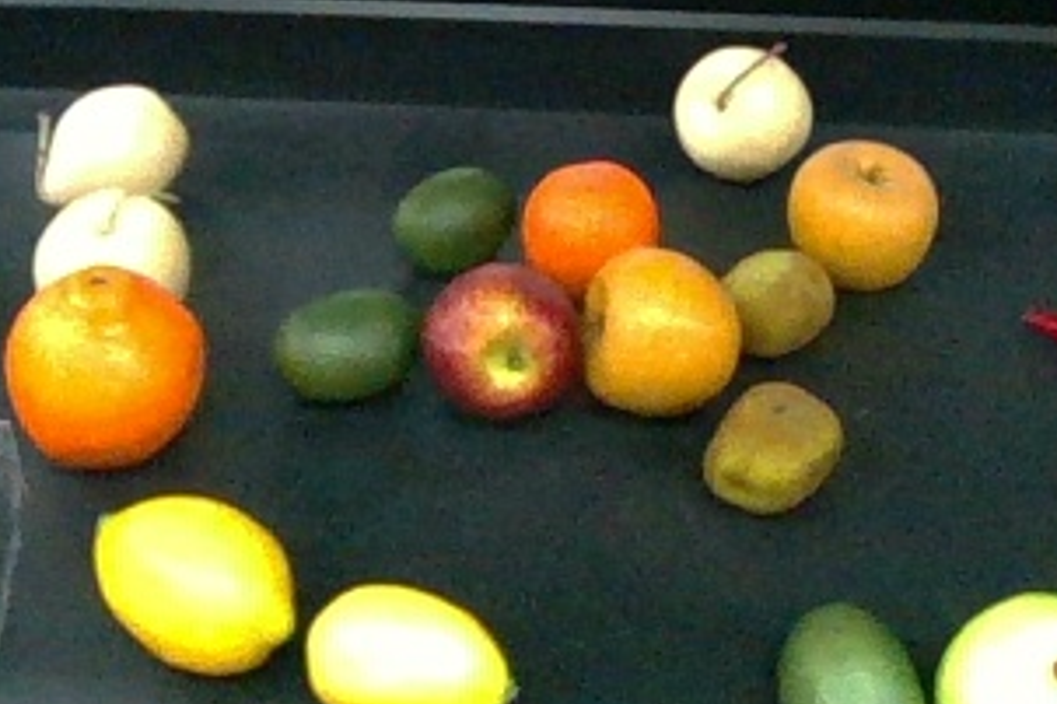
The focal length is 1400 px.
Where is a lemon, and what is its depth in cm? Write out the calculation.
Pixel: (194, 579)
Edge pixels: (99, 584), (292, 584)
Size in pixels = 292 - 99 = 193 px
Real size ≈ 8.1 cm
Depth = focal length × real size / size in pixels = 1400 × 8.1 / 193 = 58.8 cm
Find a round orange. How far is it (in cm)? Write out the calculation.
Pixel: (99, 352)
Edge pixels: (105, 267), (105, 467)
Size in pixels = 467 - 267 = 200 px
Real size ≈ 9.7 cm
Depth = focal length × real size / size in pixels = 1400 × 9.7 / 200 = 67.9 cm
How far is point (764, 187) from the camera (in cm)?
93.4
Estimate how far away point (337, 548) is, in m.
0.658
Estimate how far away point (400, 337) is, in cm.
73.7
